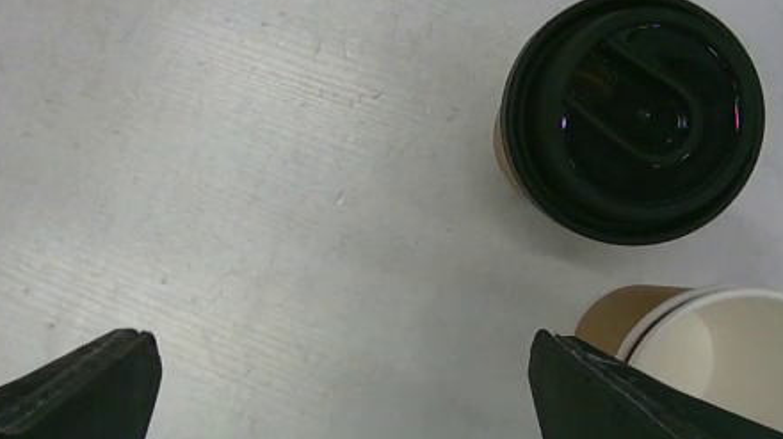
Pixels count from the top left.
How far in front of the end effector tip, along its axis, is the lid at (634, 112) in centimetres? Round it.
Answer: approx. 10 centimetres
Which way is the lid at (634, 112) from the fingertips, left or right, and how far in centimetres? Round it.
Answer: 10 centimetres to the right
